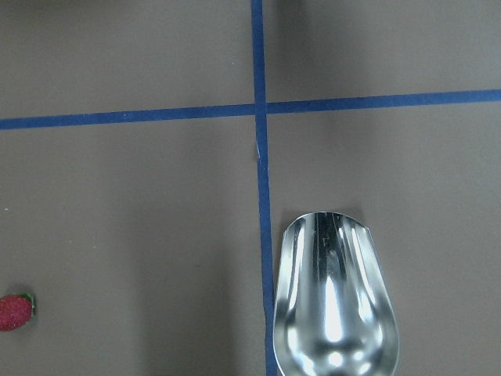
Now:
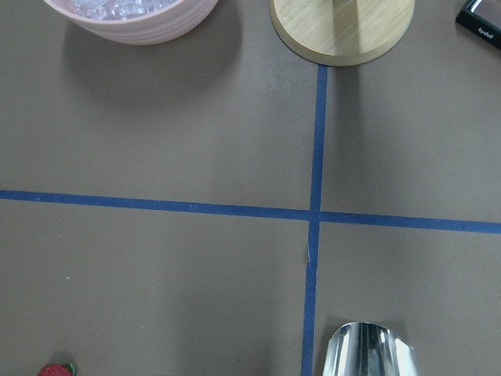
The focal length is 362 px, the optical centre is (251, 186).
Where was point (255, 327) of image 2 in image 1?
[211, 231]
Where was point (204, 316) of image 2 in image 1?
[157, 228]
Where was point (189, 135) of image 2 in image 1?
[110, 34]
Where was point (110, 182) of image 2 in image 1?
[31, 100]
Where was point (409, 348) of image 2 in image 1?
[366, 230]
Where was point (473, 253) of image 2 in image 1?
[430, 127]
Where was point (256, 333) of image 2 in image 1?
[212, 237]
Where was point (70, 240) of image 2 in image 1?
[1, 170]
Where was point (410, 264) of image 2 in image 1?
[364, 147]
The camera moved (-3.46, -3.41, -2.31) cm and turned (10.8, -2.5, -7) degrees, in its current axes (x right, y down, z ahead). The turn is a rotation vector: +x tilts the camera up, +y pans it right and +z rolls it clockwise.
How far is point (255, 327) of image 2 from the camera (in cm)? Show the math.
Match in image 1: (211, 231)
Lens distortion: small
Corrected for the turn = (211, 231) rotated by (-10.8, 2.5, 7) degrees = (216, 298)
Shift in x = 216 - 255 = -39 px
Pixels from centre = 216 - 251 = -35 px
Depth = (focal length × move right - pixels from centre × move ahead) / shift = (362 × (-3.46) - (-35) × (-2.31)) / (-39) = (-1252.52 - 80.85) / (-39) = -1333.37 / (-39) = 34.2 cm
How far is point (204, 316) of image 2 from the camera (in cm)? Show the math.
Match in image 1: (157, 228)
Lens distortion: small
Corrected for the turn = (157, 228) rotated by (-10.8, 2.5, 7) degrees = (162, 287)
Shift in x = 162 - 204 = -42 px
Pixels from centre = 162 - 251 = -89 px
Depth = (focal length × move right - pixels from centre × move ahead) / shift = (362 × (-3.46) - (-89) × (-2.31)) / (-42) = (-1252.52 - 205.59) / (-42) = -1458.11 / (-42) = 34.7 cm
